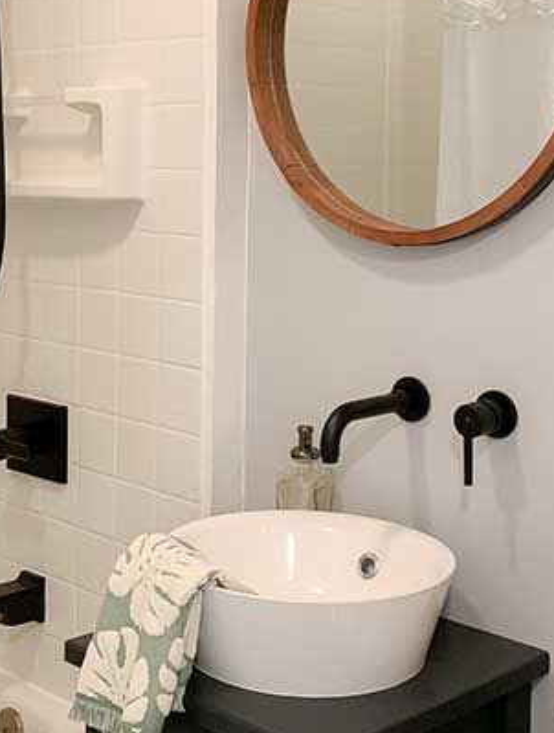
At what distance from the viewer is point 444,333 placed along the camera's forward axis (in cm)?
188

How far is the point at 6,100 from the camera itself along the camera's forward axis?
7.87 ft

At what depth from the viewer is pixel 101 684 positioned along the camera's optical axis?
172 centimetres

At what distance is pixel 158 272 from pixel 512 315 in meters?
0.64

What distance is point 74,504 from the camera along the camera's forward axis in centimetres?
239

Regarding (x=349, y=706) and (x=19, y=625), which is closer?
(x=349, y=706)

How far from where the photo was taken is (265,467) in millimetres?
2159

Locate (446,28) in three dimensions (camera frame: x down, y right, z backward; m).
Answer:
(-0.46, 0.23, -1.81)

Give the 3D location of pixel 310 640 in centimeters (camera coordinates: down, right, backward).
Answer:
(31, 4, -162)

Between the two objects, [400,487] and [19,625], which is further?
[19,625]

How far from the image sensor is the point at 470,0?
1.78m

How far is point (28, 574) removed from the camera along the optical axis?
2.48 meters

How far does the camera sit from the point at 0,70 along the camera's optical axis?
7.65 ft

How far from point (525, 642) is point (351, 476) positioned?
13.7 inches

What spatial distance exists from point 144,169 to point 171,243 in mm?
133

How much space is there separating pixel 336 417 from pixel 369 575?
0.24 m

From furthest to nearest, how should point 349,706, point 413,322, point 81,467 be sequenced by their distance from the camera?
point 81,467
point 413,322
point 349,706

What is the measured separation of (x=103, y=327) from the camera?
2302 millimetres

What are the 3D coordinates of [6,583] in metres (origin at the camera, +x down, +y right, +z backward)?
(0.39, -0.49, -2.50)

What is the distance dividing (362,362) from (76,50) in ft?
2.54

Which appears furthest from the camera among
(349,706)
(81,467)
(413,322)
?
(81,467)

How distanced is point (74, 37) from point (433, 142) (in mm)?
765

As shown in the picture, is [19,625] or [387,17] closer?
[387,17]
